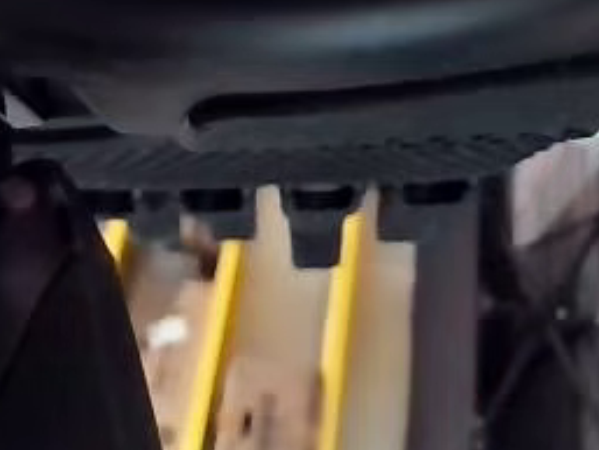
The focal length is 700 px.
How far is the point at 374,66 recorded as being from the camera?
5.6 cm

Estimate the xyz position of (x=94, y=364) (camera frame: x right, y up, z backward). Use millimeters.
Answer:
(-19, -13, -62)

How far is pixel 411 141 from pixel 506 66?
0.039 feet

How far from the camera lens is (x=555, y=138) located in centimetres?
7.5

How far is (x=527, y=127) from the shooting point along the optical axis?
0.230ft

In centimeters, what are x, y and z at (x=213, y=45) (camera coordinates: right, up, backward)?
(-0.6, 1.3, -5.2)

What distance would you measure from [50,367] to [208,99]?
2.6 cm

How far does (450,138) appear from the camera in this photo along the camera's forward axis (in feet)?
0.236

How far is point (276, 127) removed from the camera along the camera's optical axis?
63 millimetres

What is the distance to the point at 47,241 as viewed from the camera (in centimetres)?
5.7

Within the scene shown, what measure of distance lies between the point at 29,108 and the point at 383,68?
31 millimetres

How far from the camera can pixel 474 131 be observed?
0.070 metres

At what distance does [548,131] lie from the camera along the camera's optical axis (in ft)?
0.240

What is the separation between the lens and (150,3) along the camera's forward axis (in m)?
0.049

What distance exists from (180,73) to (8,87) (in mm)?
15

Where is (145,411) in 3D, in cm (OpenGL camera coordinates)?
(-1.6, -2.0, -7.1)
